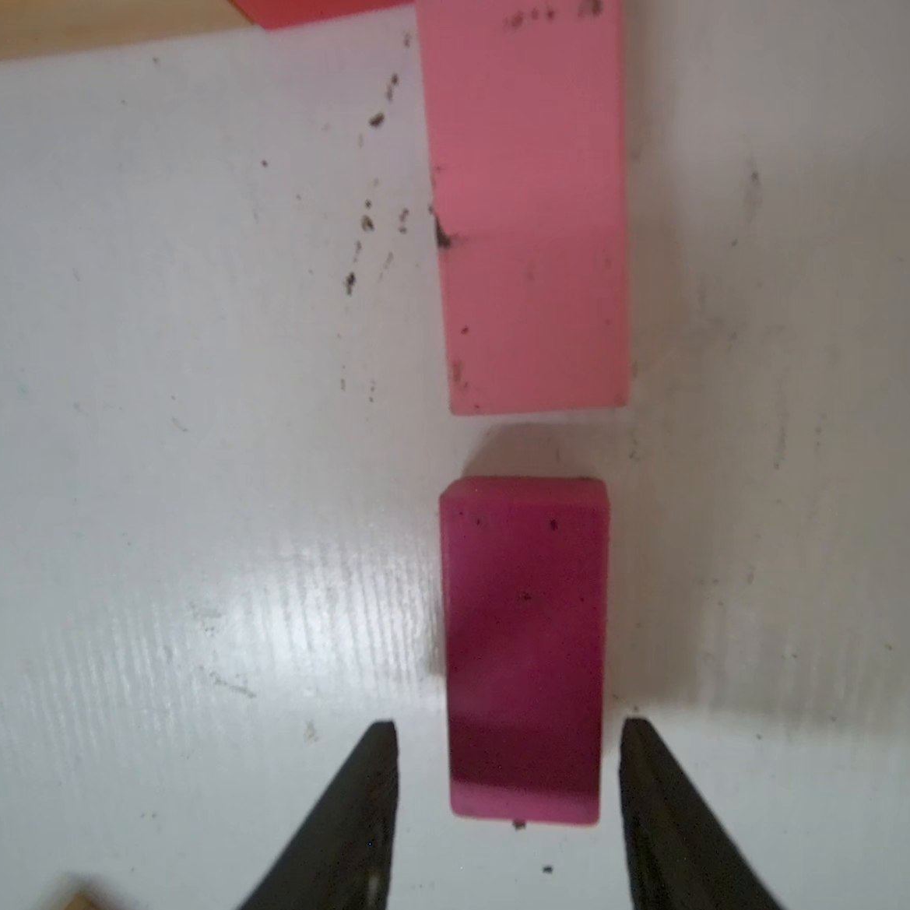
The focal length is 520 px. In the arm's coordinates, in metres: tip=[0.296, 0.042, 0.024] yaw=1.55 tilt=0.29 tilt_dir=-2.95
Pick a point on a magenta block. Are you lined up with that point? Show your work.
Magenta block: pixel (522, 640)
Where the gripper would land: (501, 749)
Gap right in the image ≈ 0.004 m
Gap up in the image ≈ 0.020 m
Image right, in the arm's axes = (cos(yaw), sin(yaw)) = (cos(1.55), sin(1.55)) = (0.021, 1.000)
Image up, in the arm's axes = (-sin(yaw), cos(yaw)) = (-1.000, 0.021)
Move = gap right * image right + gap up * image up = 0.004 * (0.021, 1.000) + 0.020 * (-1.000, 0.021) = (-0.020, 0.004) m
Goal = tip + move = (0.296, 0.042) + (-0.020, 0.004) = (0.276, 0.046) m
Distance to move = sqrt((-0.020)^2 + 0.004^2) = 0.02040 m
Lined up (within 0.02 m)? 0.02040 >= 0.02, so no
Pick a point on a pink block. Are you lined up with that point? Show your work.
Pink block: pixel (530, 212)
Where the gripper would land: (501, 749)
Gap right in the image ≈ 0.004 m
Gap up in the image ≈ 0.088 m
Image right, in the arm's axes = (cos(yaw), sin(yaw)) = (cos(1.55), sin(1.55)) = (0.021, 1.000)
Image up, in the arm's axes = (-sin(yaw), cos(yaw)) = (-1.000, 0.021)
Move = gap right * image right + gap up * image up = 0.004 * (0.021, 1.000) + 0.088 * (-1.000, 0.021) = (-0.088, 0.006) m
Goal = tip + move = (0.296, 0.042) + (-0.088, 0.006) = (0.208, 0.048) m
Distance to move = sqrt((-0.088)^2 + 0.006^2) = 0.088 m
Lined up (within 0.02 m)? 0.088 >= 0.02, so no
